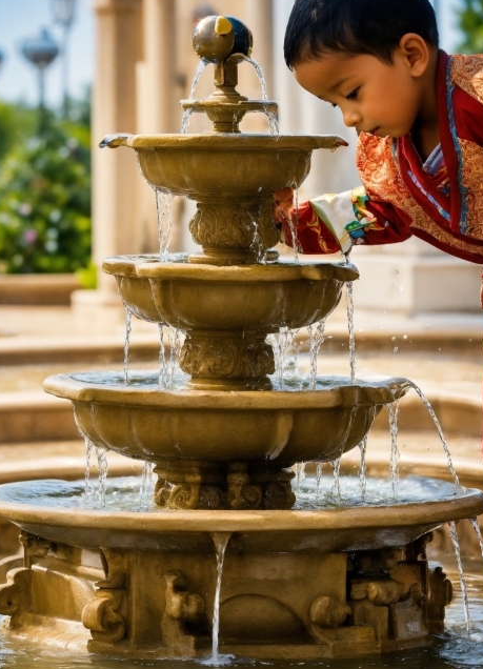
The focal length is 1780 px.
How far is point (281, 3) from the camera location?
15769 millimetres

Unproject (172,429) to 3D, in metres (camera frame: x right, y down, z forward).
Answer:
(-0.20, 0.28, 5.22)

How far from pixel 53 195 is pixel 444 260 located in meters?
9.56

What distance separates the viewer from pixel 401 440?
903 centimetres

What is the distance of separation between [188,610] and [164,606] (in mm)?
122

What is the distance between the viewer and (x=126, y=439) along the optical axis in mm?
5338

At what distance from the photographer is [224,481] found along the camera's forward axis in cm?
547

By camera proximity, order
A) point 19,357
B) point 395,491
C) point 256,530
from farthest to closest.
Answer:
point 19,357 > point 395,491 > point 256,530

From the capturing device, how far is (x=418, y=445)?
8.75 metres

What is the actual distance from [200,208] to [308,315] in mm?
481

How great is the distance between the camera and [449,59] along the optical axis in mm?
4318

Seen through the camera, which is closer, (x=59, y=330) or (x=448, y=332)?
(x=448, y=332)

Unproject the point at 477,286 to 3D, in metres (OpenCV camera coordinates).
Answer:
(1.87, -0.38, 14.14)

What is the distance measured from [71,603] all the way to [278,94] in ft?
34.6

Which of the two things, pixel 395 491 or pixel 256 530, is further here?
pixel 395 491

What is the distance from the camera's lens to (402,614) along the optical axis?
212 inches

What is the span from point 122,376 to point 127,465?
152cm

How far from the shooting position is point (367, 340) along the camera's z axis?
12.4 m

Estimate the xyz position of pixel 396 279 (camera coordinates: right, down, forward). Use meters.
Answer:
(1.22, -0.44, 14.11)

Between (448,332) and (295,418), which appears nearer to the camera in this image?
(295,418)

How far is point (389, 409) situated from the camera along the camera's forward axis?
251 inches

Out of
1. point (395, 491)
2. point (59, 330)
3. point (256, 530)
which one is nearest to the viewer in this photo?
point (256, 530)

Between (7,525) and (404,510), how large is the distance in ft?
9.29
